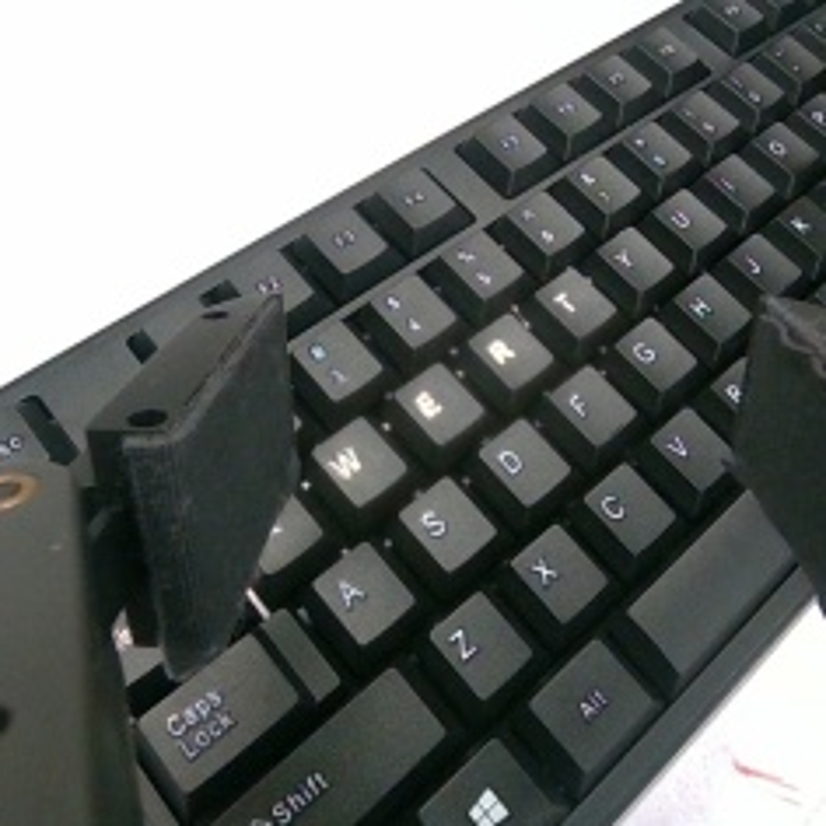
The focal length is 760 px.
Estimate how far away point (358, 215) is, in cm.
16.6
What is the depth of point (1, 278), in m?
0.168
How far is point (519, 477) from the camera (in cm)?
14.0
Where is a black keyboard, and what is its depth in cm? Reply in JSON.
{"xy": [530, 586], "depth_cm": 13.2}
